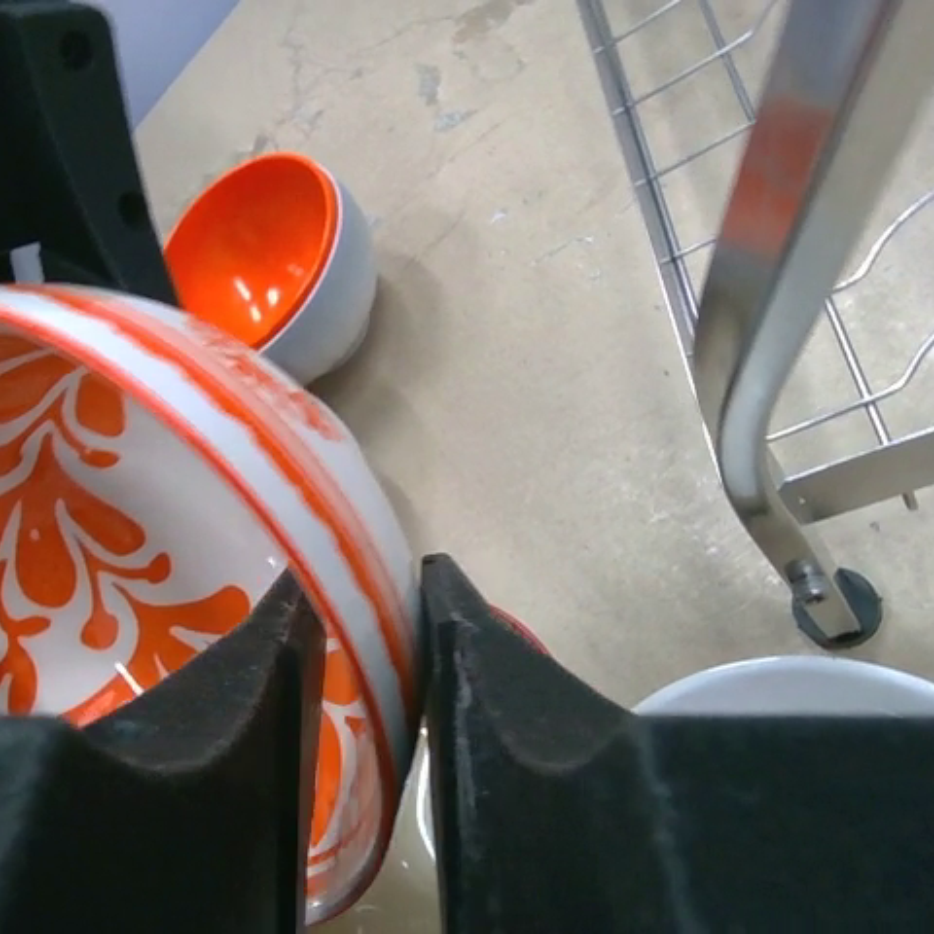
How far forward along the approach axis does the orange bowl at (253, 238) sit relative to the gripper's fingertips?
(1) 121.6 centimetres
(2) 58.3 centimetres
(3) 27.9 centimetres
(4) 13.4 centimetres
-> (3)
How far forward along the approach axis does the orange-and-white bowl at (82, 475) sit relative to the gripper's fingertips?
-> 1.9 centimetres
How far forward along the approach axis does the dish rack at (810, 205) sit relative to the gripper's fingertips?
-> 0.5 centimetres
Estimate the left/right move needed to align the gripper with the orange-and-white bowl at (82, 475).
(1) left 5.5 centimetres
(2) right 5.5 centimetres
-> (1)
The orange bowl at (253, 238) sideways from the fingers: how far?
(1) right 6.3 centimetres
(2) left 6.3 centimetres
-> (2)
